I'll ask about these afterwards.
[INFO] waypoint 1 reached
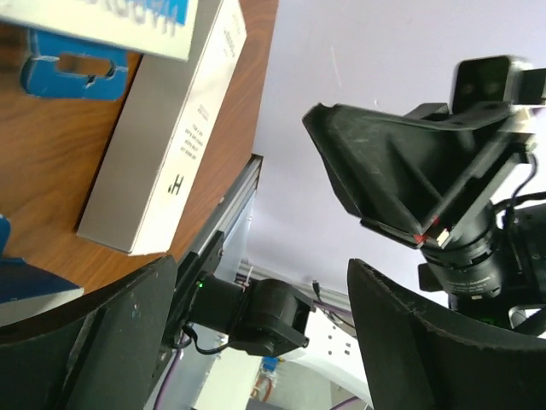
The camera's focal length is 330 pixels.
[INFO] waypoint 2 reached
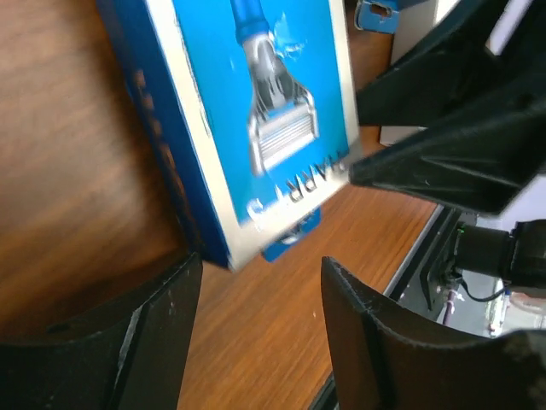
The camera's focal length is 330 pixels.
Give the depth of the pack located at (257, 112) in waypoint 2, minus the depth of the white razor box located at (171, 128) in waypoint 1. -4.0 cm.
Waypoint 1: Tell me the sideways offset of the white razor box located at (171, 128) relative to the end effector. 4.9 cm to the left.
